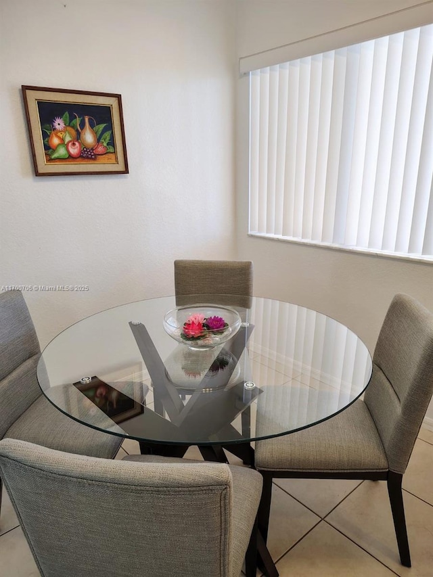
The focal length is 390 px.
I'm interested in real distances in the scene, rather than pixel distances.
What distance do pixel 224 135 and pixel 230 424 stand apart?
2.34 m

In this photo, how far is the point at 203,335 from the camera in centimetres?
157

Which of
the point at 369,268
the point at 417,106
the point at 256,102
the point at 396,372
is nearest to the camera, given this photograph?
the point at 396,372

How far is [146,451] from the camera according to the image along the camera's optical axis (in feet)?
5.66

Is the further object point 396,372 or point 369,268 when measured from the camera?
point 369,268

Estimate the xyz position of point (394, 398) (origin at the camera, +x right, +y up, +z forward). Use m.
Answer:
(0.65, -0.40, 1.42)

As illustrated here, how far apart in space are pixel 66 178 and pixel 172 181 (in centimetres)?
73

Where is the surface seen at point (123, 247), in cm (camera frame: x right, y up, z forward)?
(-63, 28, 260)

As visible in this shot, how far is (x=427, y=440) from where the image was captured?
215 centimetres

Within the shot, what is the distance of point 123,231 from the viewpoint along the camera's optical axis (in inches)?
101

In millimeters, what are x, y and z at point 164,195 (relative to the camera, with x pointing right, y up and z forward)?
(-363, 654, 2703)

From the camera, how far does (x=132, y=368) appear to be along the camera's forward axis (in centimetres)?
157

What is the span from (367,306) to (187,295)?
3.66ft

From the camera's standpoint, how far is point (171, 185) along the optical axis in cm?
272

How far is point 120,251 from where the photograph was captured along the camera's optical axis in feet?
8.50

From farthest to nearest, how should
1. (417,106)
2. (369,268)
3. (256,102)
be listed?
(256,102) → (369,268) → (417,106)

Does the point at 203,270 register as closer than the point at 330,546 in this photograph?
No

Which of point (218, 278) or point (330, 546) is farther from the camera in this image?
point (218, 278)

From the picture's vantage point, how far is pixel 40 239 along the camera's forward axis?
7.42 feet

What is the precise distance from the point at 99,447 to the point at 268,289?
1878mm

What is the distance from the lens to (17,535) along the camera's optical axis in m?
1.61

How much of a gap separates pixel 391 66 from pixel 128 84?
59.4 inches

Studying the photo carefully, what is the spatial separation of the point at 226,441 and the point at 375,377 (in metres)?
0.82
